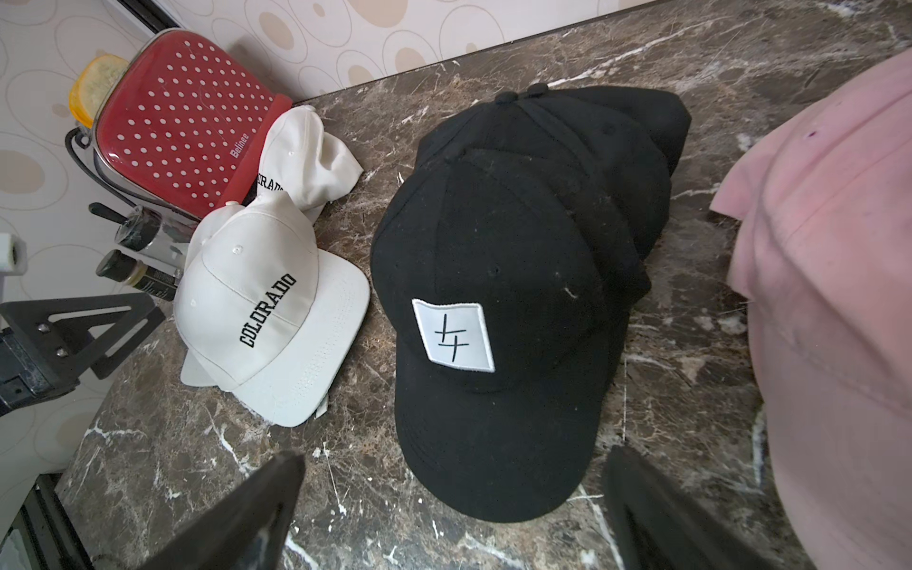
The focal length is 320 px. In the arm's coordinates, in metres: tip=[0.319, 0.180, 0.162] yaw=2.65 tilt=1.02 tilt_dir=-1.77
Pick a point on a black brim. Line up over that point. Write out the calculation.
Black brim: pixel (495, 450)
Going straight down, the gripper lands at: (544, 466)
Offset right in the image ≈ -0.030 m
Offset up in the image ≈ 0.009 m
Image right, in the arm's axes = (cos(yaw), sin(yaw)) = (cos(2.65), sin(2.65)) = (-0.882, 0.472)
Image up, in the arm's axes = (-sin(yaw), cos(yaw)) = (-0.472, -0.882)
Move = offset right × image right + offset up × image up = -0.030 × (-0.882, 0.472) + 0.009 × (-0.472, -0.882) = (0.022, -0.022) m
Goal = tip + move = (0.319, 0.180) + (0.022, -0.022) = (0.341, 0.158) m
Distance to move = √(0.022² + (-0.022)²) = 0.031 m
Lined up before the move (within 0.02 m)? 0.031 ≥ 0.02, so no
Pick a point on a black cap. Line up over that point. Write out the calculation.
Black cap: pixel (511, 244)
Going straight down, the gripper lands at: (544, 466)
Offset right in the image ≈ 0.013 m (as if seen from straight overhead; perspective puts the point's pixel left of the landing spot)
Offset up in the image ≈ 0.097 m
Image right, in the arm's axes = (cos(yaw), sin(yaw)) = (cos(2.65), sin(2.65)) = (-0.882, 0.472)
Image up, in the arm's axes = (-sin(yaw), cos(yaw)) = (-0.472, -0.882)
Move = offset right × image right + offset up × image up = 0.013 × (-0.882, 0.472) + 0.097 × (-0.472, -0.882) = (-0.057, -0.079) m
Goal = tip + move = (0.319, 0.180) + (-0.057, -0.079) = (0.262, 0.101) m
Distance to move = √((-0.057)² + (-0.079)²) = 0.097 m
Lined up before the move (within 0.02 m)? 0.097 ≥ 0.02, so no
